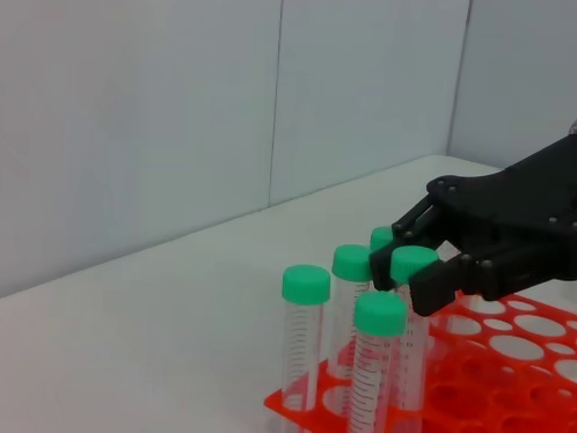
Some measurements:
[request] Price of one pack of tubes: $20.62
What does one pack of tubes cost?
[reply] $20.62
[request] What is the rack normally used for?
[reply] Holding tubes upright
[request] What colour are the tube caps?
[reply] Green
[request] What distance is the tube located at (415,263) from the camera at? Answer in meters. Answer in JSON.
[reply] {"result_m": 0.303}
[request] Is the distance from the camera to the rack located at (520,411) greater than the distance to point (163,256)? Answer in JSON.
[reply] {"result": false}
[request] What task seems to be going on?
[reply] Moving tubes in a rack
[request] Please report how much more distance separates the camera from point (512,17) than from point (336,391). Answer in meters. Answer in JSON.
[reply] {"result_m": 0.585}
